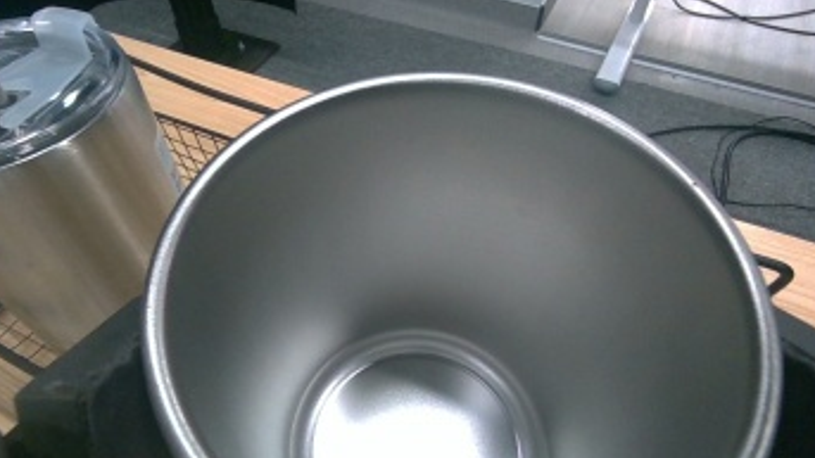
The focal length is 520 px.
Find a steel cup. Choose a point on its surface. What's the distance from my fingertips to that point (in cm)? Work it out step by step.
Where the fingertips would meet: pixel (434, 302), depth ~ 11.2 cm
Steel cup: pixel (462, 333), depth ~ 11.5 cm
Ahead = object depth - fingertip depth = 11.5 - 11.2 = 0.3 cm
Right of the fingertips ~ 0.6 cm
Down from the fingertips ~ 0.7 cm
Straight-line distance = sqrt(ahead**2 + right**2 + down**2) = sqrt(0.3**2 + 0.6**2 + 0.7**2) = 1.0 cm
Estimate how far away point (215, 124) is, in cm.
40.8
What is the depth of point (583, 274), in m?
0.09
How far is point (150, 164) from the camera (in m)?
0.19
